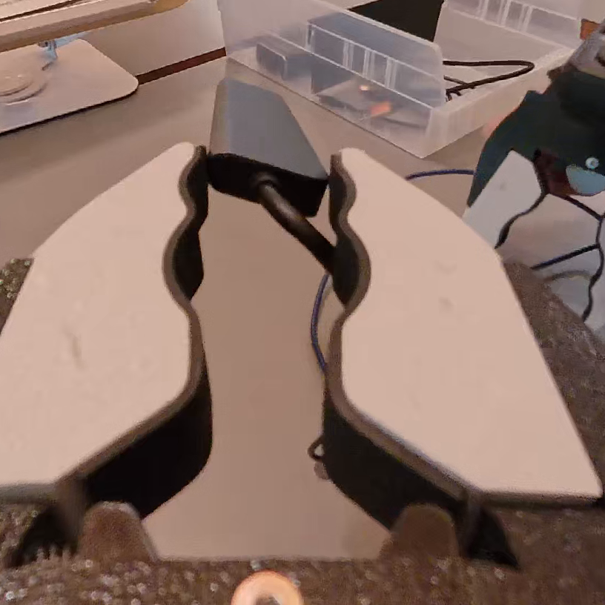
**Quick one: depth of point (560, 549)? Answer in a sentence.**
The scene depth at point (560, 549) is 2.5 inches.

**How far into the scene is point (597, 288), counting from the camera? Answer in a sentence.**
The range from the camera to point (597, 288) is 12.7 inches.

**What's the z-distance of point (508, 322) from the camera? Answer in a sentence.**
Along the camera's viewing axis, point (508, 322) is 3.3 inches out.

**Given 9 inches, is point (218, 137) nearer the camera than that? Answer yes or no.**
Yes.

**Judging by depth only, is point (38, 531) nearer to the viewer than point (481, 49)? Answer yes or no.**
Yes.

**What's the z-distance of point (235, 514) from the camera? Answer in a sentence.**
Relative to the camera, point (235, 514) sits at a depth of 11.0 inches.

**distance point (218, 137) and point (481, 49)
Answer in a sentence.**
The vector from point (218, 137) to point (481, 49) has a length of 21.7 inches.

